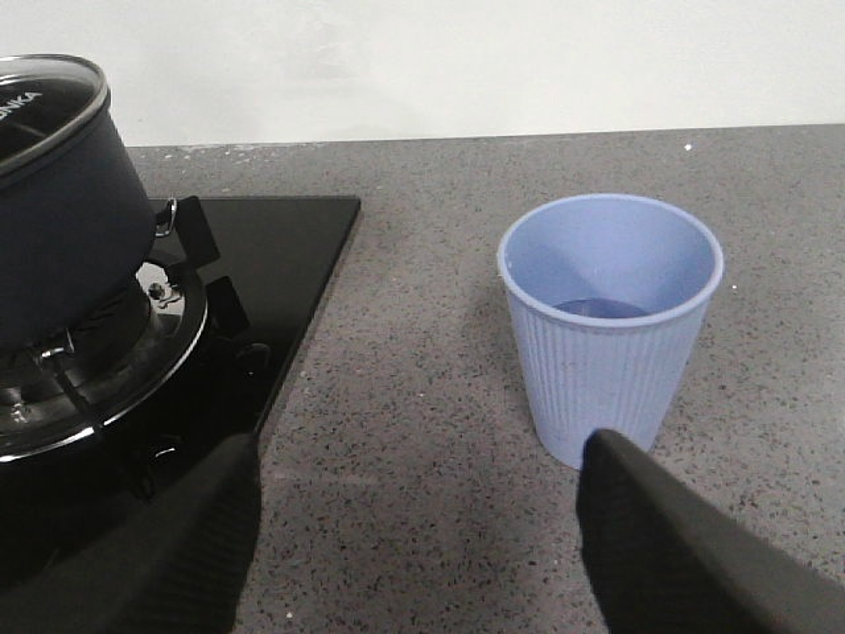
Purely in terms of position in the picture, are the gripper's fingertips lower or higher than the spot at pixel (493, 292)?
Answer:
lower
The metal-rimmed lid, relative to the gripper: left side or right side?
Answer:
left
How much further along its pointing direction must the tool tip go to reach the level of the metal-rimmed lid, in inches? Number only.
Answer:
8.1
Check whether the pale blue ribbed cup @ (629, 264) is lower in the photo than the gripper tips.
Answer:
no
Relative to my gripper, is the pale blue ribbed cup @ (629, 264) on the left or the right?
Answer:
right
